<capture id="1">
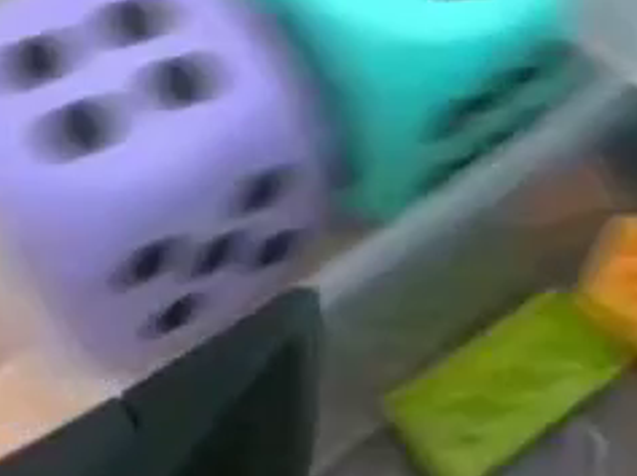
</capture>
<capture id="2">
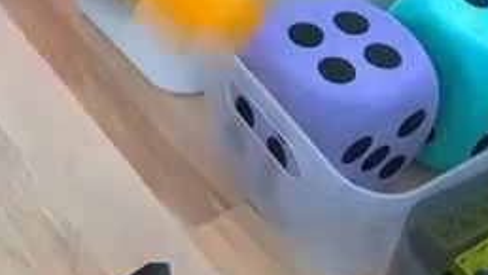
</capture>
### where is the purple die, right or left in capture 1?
left

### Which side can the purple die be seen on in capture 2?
right

